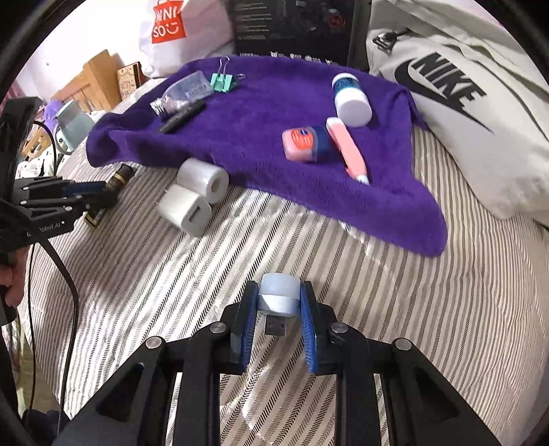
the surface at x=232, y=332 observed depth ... 7cm
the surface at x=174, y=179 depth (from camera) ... 18cm
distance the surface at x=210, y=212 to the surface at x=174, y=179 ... 6cm
